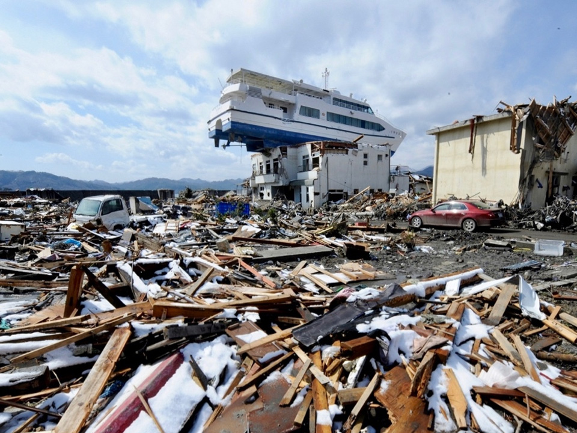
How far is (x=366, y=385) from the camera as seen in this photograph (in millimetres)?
3010

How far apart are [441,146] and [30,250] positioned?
21.9 meters

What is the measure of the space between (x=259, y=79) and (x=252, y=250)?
1439 inches

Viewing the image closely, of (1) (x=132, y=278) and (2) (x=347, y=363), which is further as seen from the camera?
(1) (x=132, y=278)

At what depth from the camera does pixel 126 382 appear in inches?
129

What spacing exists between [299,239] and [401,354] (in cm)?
810

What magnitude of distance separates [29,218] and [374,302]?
20.2 meters

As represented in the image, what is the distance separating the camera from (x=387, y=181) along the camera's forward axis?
104ft

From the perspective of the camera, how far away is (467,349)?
11.4 feet

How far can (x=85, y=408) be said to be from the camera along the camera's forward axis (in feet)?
9.25

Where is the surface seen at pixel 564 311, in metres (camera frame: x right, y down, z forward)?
(4.53, 1.55, 4.41)

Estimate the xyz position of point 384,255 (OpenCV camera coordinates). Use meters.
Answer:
(3.14, 1.25, 9.23)

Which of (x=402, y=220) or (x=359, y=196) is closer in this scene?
(x=402, y=220)

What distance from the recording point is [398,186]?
1310 inches

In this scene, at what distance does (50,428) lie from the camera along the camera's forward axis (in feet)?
9.35

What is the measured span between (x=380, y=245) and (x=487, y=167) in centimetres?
1121

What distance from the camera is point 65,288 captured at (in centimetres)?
643

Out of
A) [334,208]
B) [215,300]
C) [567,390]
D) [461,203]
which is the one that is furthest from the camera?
[334,208]

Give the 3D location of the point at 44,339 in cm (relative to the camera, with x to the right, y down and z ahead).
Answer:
(-272, 139, 364)

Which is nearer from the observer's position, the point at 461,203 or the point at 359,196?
the point at 461,203

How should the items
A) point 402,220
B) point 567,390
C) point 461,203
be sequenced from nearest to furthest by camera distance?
point 567,390, point 461,203, point 402,220

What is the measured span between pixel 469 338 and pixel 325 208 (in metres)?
22.0

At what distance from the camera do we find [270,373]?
3.31m
